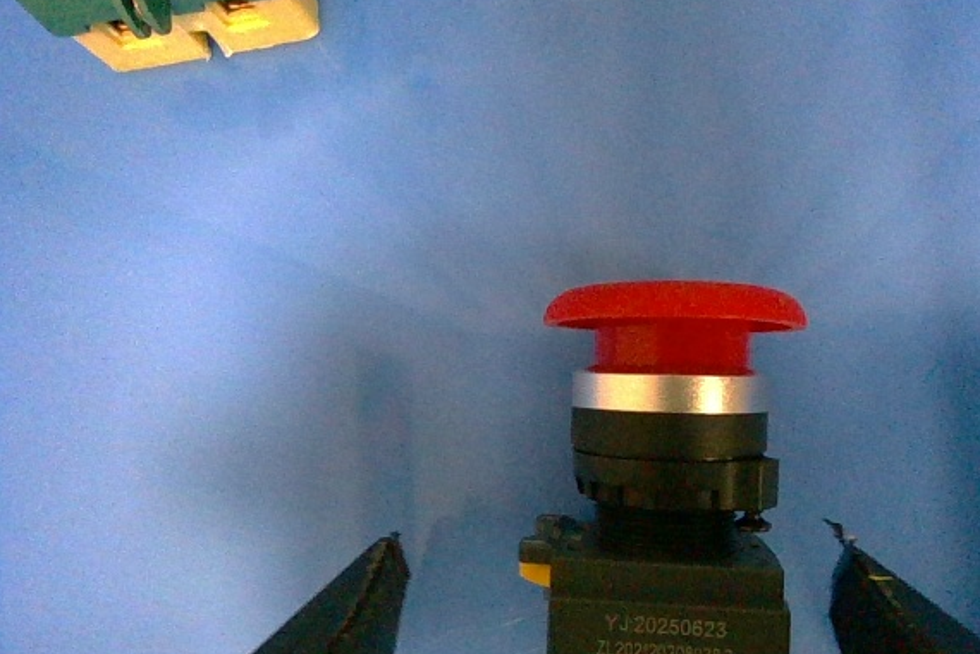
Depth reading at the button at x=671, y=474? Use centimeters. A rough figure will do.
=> Approx. 9 centimetres
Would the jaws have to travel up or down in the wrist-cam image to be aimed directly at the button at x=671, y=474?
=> Up
